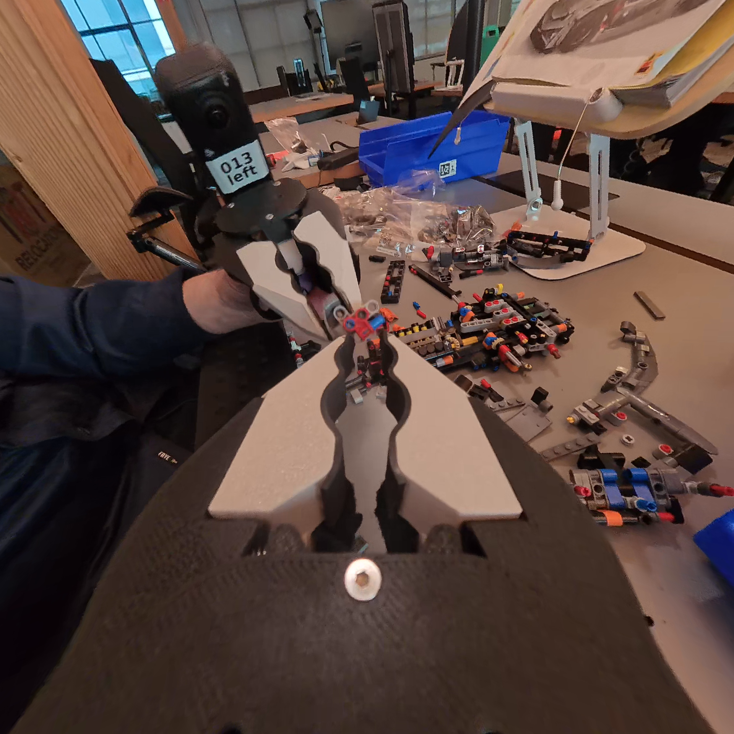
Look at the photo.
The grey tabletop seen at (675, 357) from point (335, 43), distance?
658.2 cm
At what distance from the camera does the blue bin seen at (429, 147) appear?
63.8 cm
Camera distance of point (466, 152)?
66.7 cm
